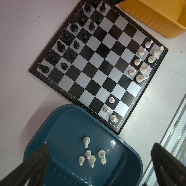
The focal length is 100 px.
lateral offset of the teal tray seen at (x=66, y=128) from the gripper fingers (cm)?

Lining my fingers up with the teal tray seen at (x=66, y=128) takes a sideways move of 8.7 cm to the left.

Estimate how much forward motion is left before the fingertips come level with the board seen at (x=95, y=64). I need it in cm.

Along where the gripper points, the separation between its tips and the board seen at (x=95, y=64) is 22.4 cm.

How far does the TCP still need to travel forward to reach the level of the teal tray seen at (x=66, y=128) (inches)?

Measured along the approach axis, the fingertips are short of the teal tray seen at (x=66, y=128) by 5.8 in.

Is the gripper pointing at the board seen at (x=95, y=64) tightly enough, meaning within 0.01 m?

No.

